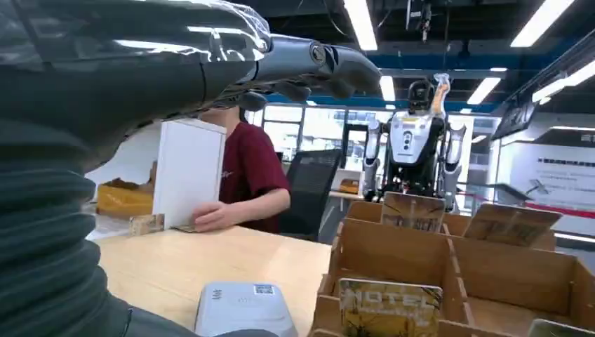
the depth at the point at [377, 262]?
About 278 mm.
Tell me whether the upright card seen at [389, 309] is closer to the camera than the point at [509, 268]. Answer yes or no. If it isn't there, say None.
Yes.
